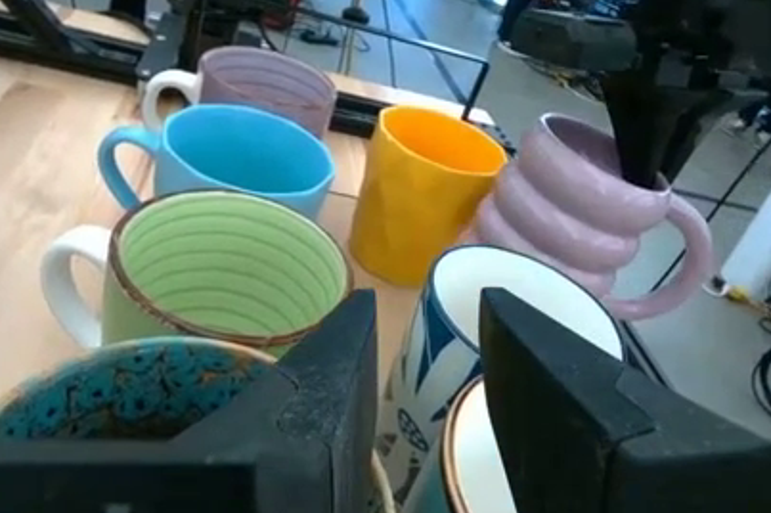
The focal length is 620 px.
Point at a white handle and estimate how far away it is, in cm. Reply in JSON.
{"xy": [178, 79], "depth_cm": 38.2}
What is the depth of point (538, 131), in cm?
31.5
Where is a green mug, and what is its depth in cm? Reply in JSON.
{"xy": [224, 268], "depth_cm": 26.5}
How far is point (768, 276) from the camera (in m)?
2.53
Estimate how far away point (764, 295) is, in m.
2.59
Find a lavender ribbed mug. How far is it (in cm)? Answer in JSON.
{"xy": [255, 77], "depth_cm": 40.5}
